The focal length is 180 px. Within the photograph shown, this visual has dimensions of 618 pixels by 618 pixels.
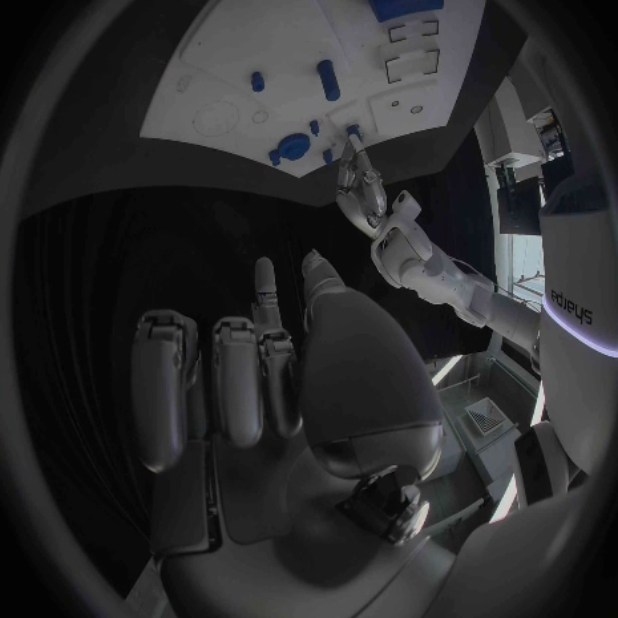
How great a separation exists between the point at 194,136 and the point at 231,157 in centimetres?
9.4

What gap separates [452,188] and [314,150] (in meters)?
1.35

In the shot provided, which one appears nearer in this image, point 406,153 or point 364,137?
point 364,137

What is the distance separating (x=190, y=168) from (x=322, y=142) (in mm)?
255

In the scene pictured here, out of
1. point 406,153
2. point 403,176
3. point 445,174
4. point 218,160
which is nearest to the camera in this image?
point 218,160

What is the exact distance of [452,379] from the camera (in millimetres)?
2377

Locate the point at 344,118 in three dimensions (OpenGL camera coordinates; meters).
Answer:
(0.061, 0.249, -0.226)

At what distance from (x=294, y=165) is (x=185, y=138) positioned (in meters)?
0.25

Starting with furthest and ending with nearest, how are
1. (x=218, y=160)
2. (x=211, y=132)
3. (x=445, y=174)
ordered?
(x=445, y=174)
(x=218, y=160)
(x=211, y=132)

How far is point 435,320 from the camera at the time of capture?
1171 millimetres

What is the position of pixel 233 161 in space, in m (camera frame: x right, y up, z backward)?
(-0.142, 0.223, -0.273)

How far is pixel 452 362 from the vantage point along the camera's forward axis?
168.8 cm

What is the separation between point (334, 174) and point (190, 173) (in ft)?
1.30

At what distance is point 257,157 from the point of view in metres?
0.29

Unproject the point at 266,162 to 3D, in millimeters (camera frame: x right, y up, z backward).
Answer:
(-87, 244, -317)

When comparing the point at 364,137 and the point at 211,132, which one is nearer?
the point at 211,132

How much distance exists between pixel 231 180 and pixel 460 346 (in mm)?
1804

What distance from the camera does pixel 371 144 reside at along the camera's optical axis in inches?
12.83

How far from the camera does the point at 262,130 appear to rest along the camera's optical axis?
0.22 meters

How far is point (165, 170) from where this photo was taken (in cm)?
20.6

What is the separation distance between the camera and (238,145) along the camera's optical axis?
0.765 feet

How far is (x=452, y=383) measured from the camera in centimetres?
240.0

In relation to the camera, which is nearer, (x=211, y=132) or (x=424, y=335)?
(x=211, y=132)
